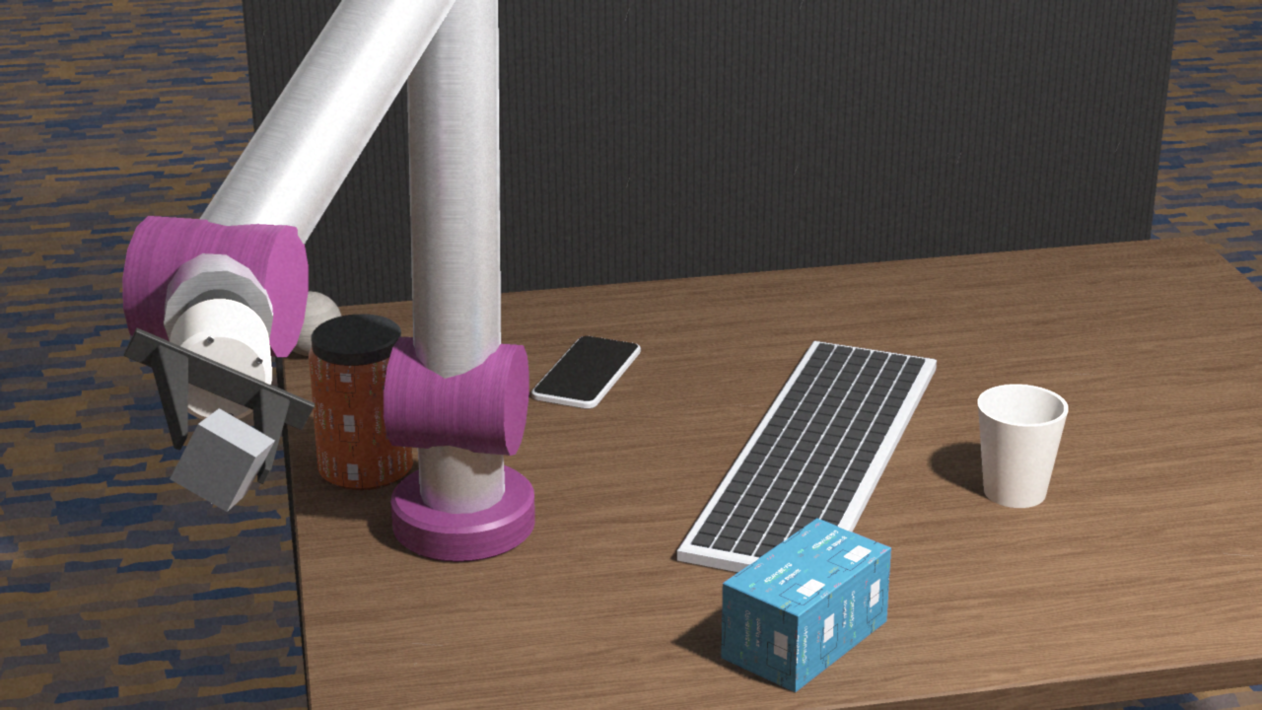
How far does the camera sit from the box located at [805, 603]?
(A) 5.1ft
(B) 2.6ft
A

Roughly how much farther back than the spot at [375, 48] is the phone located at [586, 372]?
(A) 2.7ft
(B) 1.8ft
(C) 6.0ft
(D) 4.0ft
B

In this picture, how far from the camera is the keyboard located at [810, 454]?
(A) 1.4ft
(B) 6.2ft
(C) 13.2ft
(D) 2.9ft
B

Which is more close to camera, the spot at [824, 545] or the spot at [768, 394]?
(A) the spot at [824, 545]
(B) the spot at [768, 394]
A

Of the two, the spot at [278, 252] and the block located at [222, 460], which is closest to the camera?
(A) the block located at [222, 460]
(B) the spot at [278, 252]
A

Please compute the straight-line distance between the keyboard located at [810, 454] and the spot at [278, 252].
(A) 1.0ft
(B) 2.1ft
B

